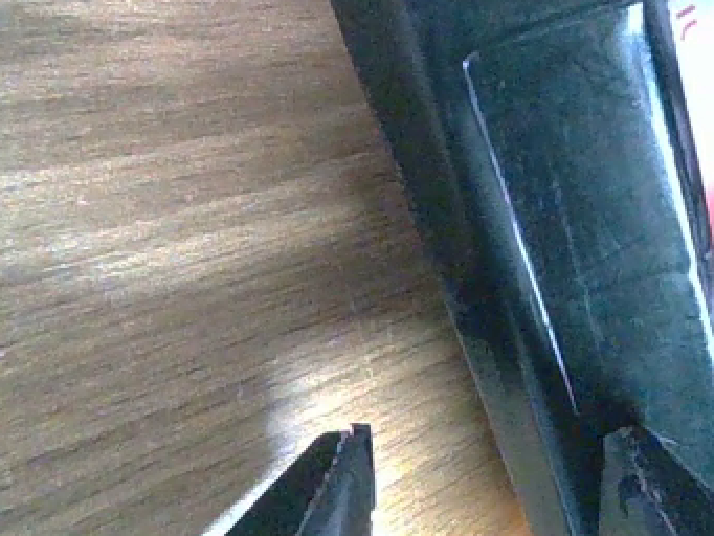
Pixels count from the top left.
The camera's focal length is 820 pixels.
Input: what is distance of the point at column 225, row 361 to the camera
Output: 98 mm
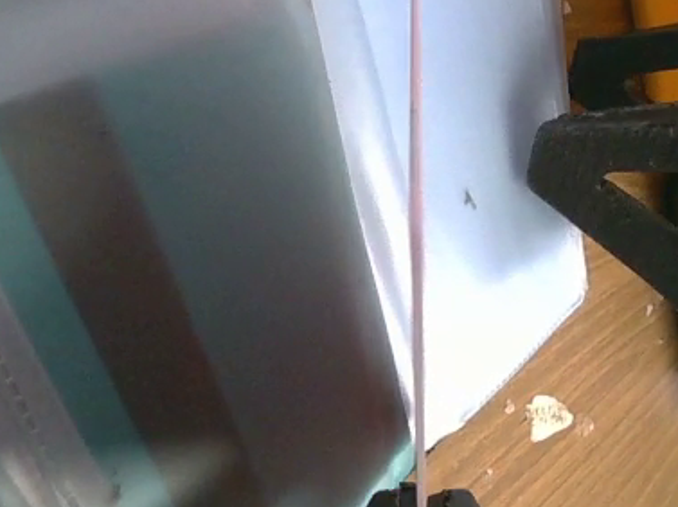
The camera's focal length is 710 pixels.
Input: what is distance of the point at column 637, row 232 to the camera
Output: 133 mm
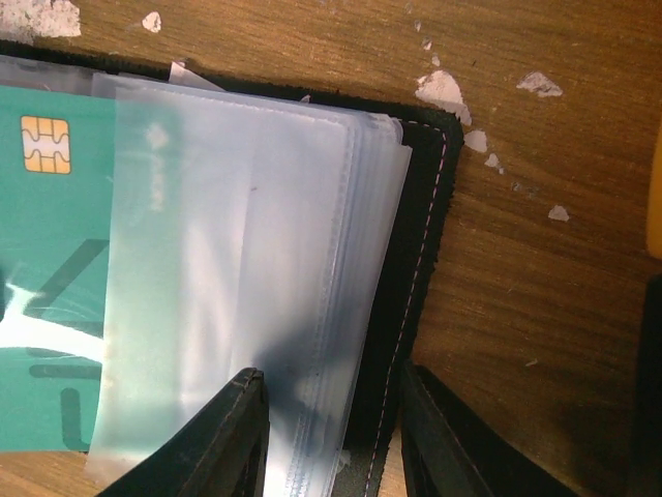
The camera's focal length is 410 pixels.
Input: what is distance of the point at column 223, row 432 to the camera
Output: 65 mm
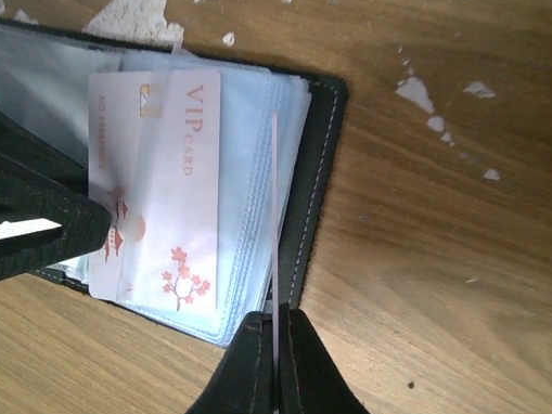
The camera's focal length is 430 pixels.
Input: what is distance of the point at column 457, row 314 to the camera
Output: 140 mm
